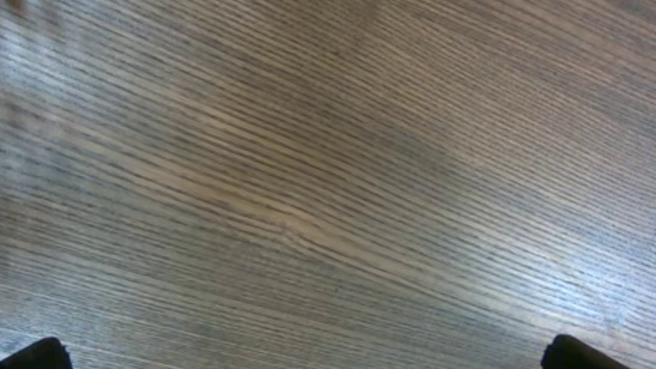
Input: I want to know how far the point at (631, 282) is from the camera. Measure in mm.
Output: 214mm.
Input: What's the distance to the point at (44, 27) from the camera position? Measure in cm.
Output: 14.7cm.
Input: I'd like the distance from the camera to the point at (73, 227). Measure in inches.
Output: 6.1in.
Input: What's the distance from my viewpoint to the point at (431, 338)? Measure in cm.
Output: 19.3cm.
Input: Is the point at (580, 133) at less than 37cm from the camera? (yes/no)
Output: Yes.
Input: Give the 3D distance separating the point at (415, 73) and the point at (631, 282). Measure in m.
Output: 0.142m.
